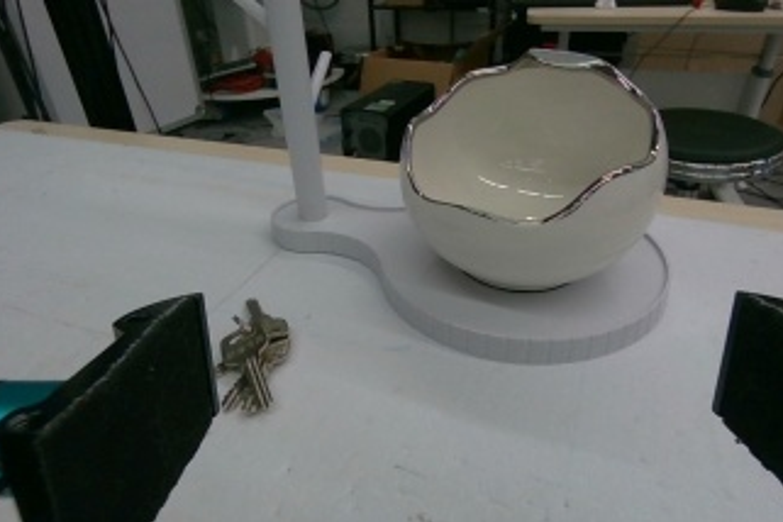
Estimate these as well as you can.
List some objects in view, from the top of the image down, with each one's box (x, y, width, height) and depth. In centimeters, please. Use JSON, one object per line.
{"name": "cardboard box", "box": [361, 29, 141, 66], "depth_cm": 261.7}
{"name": "white ceramic bowl", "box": [400, 49, 268, 241], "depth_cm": 32.3}
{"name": "black electronic box", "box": [341, 80, 93, 81], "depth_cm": 161.9}
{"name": "white plastic stand", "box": [273, 200, 395, 163], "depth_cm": 27.3}
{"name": "silver metal keys", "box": [217, 298, 73, 117], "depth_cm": 26.0}

